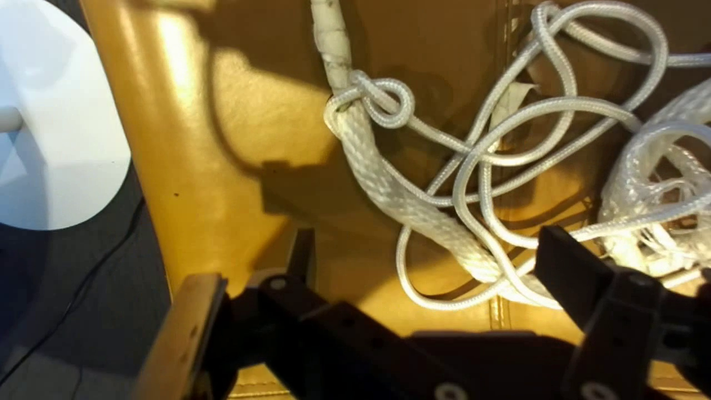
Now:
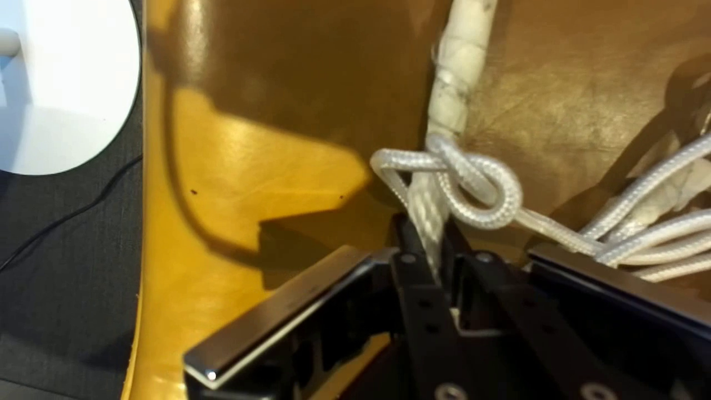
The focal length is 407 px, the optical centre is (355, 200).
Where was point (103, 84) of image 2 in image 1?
[102, 131]
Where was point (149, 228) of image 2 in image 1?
[158, 226]
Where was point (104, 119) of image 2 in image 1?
[112, 161]
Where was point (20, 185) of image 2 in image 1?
[59, 238]
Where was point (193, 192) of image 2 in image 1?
[176, 194]
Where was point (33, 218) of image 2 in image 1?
[78, 263]
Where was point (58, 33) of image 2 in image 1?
[51, 96]
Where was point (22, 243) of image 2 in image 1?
[76, 287]
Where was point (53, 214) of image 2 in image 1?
[95, 256]
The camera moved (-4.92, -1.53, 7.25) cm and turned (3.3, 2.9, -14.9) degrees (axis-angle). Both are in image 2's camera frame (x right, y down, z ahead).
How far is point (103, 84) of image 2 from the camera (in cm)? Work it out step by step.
Same point in image 1: (102, 131)
Lens distortion: small
With the camera's turn undone = (102, 131) rotated by (-3.3, -2.9, 14.9) degrees = (100, 86)
Disparity in x = 100 - 103 = -3 px, too small to triangulate
Estimated depth ≈ 86.4 cm
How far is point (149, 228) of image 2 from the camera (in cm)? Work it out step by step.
Same point in image 1: (158, 226)
Lens distortion: small
With the camera's turn undone = (158, 226) rotated by (-3.3, -2.9, 14.9) degrees = (129, 195)
Disparity in y = 195 - 228 = -33 px
Pixels from centre = 195 - 200 = -5 px
Depth = (focal length * move down - pixels from centre * move ahead) / disparity = (407 * (-1.53) - (-5) * 7.25) / (-33) = (-622.71 - (-36.25)) / (-33) = -586.46 / (-33) = 17.8 cm
